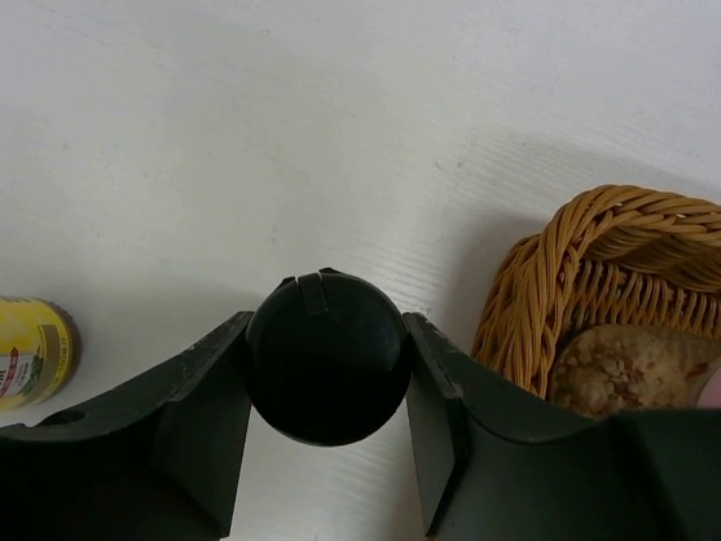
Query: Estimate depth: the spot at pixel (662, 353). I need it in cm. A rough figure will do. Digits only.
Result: 23
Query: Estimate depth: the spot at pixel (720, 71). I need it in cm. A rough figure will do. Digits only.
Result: 27
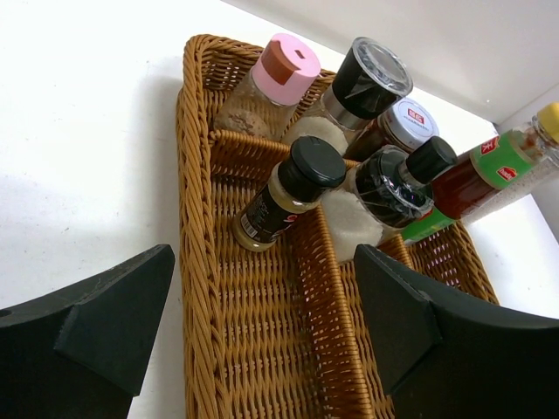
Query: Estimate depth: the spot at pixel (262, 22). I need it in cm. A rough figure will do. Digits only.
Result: 49
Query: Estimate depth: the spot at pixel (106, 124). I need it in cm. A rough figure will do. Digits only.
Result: 29
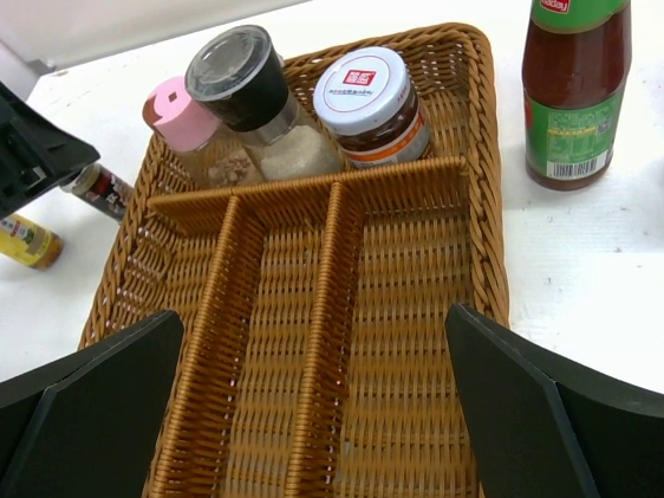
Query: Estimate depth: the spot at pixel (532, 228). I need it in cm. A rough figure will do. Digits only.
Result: 31
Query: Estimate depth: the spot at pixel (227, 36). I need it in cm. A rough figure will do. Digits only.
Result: 30
